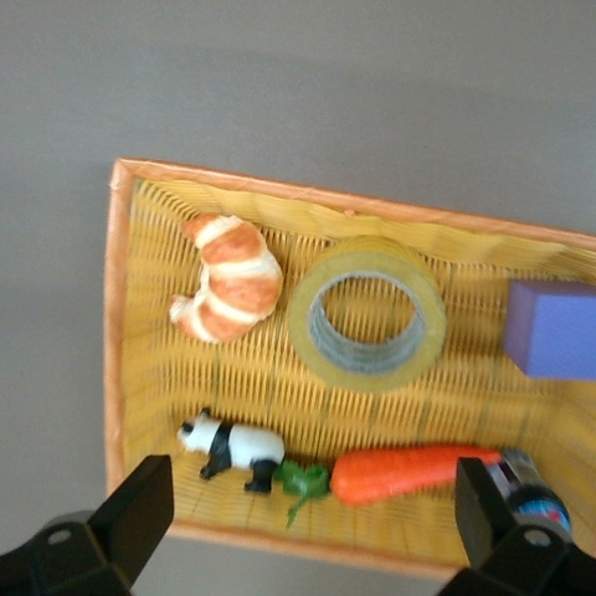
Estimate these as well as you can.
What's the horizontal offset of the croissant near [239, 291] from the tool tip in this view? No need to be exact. Left by 7 cm
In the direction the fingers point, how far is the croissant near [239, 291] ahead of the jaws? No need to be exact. About 19 cm
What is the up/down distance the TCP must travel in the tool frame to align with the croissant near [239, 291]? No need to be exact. Up by 5 cm
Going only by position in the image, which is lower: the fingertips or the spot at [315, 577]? The spot at [315, 577]
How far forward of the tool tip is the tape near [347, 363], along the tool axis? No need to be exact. About 20 cm
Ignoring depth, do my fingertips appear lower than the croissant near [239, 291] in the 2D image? Yes
